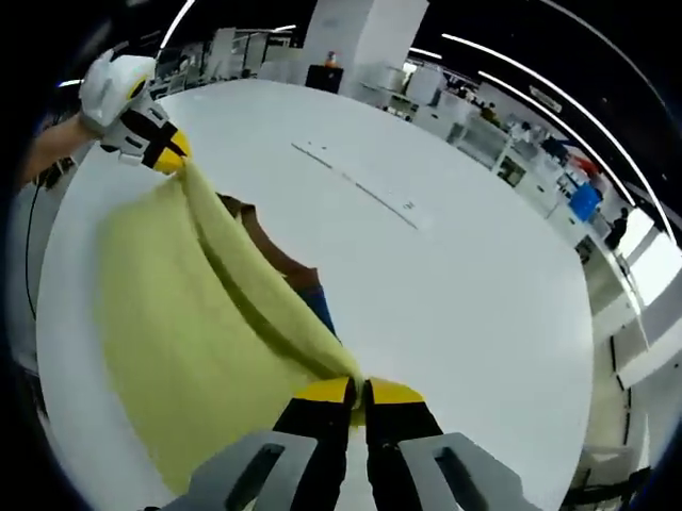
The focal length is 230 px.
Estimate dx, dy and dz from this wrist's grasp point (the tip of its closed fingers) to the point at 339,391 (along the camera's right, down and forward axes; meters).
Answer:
(-0.018, -0.001, -0.034)

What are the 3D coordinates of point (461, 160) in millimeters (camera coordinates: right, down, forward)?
(336, -349, 582)

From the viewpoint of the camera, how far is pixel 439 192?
0.375 metres

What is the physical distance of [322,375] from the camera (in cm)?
13.5

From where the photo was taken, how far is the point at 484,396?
0.162 metres

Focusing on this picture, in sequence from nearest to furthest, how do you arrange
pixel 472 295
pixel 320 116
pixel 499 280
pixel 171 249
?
pixel 171 249 → pixel 472 295 → pixel 499 280 → pixel 320 116

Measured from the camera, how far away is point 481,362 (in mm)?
184

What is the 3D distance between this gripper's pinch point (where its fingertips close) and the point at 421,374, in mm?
65

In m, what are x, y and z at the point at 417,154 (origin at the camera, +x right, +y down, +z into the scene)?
(0.153, -0.283, 0.477)

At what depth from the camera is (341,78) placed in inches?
69.65

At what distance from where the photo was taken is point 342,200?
0.279 meters

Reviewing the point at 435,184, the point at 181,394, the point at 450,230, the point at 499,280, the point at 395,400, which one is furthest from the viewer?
the point at 435,184

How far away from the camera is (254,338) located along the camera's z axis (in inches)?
5.64

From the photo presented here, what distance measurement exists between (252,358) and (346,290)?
0.099 m

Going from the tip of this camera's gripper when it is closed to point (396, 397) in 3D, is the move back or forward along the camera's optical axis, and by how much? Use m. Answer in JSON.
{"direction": "back", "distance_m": 0.041}

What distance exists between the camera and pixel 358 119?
0.570 metres

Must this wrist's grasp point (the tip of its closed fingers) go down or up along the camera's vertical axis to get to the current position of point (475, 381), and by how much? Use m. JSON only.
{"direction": "down", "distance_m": 0.046}

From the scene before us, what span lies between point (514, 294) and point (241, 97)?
1.019 meters

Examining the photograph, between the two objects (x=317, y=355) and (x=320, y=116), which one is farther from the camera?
(x=320, y=116)

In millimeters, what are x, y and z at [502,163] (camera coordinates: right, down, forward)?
(1337, -982, 1538)

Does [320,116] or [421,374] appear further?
[320,116]

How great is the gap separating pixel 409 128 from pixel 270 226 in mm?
693

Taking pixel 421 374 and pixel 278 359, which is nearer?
pixel 278 359

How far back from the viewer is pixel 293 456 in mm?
48

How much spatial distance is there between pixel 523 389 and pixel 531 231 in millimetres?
424

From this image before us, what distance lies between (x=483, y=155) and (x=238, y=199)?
78.65 inches

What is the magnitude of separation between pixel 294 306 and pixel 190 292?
0.092 meters
